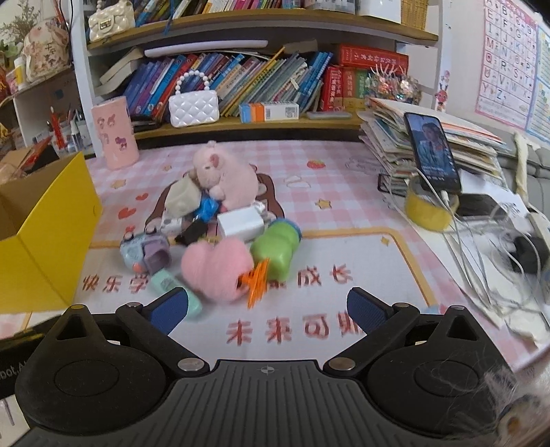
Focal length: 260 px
Q1. distance from camera to the yellow tape roll near 429,209? Answer in cm. Answer in JSON.
A1. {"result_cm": 31.8}

Q2. How far into the scene is the phone near 432,151, counting from the camera? Answer in cm. Answer in JSON.
A2. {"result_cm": 33.7}

Q3. What is the depth value of point 273,211? Answer in cm. Answer in JSON.
A3. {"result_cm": 37.5}

Q4. what depth is point 267,119 at
Answer in cm. Answer in JSON.
A4. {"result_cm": 59.8}

Q5. Along the viewing direction, how far away is point 169,124? Answer in cm. Answer in JSON.
A5. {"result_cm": 62.3}

Q6. Say which is more distant from the camera: point 371,136 or point 435,253. Answer in JSON.
A6. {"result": "point 371,136"}

Q7. For this image, determine the depth of point 274,292. Answer in cm. Answer in JSON.
A7. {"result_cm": 26.7}

Q8. Give me the range from the camera to point 155,176. Answer in cm. Answer in JSON.
A8. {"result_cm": 48.0}

